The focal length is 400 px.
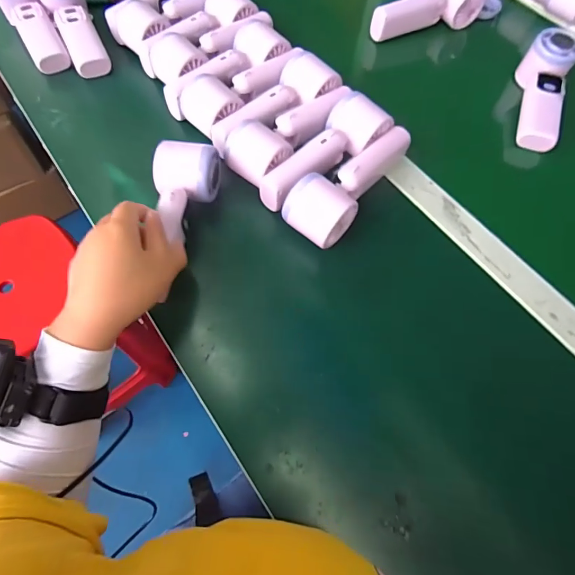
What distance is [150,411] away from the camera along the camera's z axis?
0.972 metres

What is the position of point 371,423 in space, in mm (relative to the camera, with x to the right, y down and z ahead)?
(174, 284, 842)

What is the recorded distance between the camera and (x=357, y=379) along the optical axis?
861mm

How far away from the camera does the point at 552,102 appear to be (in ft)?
1.622

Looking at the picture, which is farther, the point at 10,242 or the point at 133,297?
the point at 10,242

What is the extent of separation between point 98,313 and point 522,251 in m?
0.716

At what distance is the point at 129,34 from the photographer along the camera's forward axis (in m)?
0.497

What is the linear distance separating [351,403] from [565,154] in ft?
1.935

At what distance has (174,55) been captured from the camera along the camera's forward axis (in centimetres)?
46.1

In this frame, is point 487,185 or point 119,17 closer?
point 119,17

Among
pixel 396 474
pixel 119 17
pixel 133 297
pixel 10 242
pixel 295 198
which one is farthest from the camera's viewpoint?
pixel 396 474

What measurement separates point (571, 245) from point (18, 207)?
1.353m

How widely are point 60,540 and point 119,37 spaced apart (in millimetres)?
561

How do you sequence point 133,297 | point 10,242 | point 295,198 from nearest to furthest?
point 133,297
point 295,198
point 10,242

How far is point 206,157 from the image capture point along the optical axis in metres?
0.387

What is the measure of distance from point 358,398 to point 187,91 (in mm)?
672

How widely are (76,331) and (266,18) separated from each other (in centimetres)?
46.2

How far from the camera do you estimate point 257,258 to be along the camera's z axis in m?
0.868

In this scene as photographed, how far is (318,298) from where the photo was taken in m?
0.872

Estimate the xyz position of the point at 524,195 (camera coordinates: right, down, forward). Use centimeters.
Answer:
(41.0, -16.0, 71.3)

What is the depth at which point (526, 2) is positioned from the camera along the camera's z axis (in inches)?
25.82

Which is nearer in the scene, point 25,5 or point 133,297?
point 133,297

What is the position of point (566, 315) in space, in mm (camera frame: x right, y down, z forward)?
(263, 27, 389)
